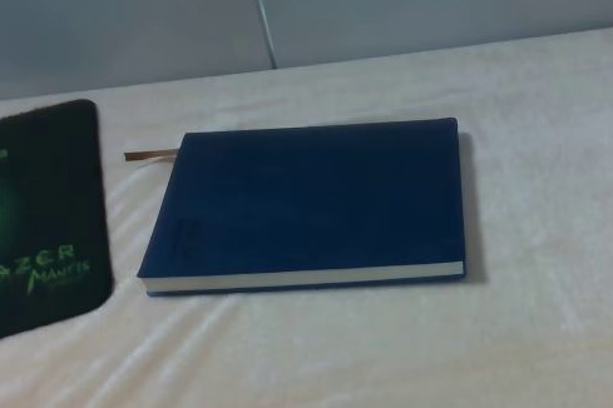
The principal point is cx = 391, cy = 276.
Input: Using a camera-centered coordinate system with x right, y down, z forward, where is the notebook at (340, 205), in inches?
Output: (-1.4, -1.9, 20.5)
